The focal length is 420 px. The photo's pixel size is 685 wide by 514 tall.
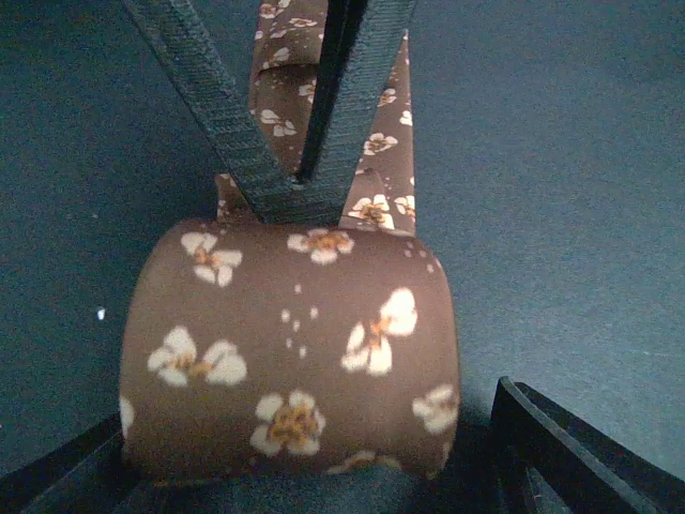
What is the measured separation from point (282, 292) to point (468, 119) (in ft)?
0.354

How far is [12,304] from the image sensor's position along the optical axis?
11.0cm

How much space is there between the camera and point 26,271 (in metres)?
0.115

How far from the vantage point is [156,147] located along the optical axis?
0.135 meters

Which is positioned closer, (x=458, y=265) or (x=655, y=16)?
(x=458, y=265)

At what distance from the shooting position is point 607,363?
107 millimetres

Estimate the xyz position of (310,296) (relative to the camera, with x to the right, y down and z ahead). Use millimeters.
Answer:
(-5, 6, 67)

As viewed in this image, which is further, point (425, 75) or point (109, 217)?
point (425, 75)

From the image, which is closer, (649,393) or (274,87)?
(649,393)

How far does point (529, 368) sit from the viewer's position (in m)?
0.106

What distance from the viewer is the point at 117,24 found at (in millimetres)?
162

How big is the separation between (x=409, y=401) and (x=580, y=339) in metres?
0.068

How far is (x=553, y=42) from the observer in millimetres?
165

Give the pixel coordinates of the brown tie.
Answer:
(289, 364)

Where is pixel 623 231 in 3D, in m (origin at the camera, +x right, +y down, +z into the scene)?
(0.085, -0.009, 0.126)

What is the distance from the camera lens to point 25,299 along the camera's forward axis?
11.1cm

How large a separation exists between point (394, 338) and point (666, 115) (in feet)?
0.492

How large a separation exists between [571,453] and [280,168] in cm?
7.1
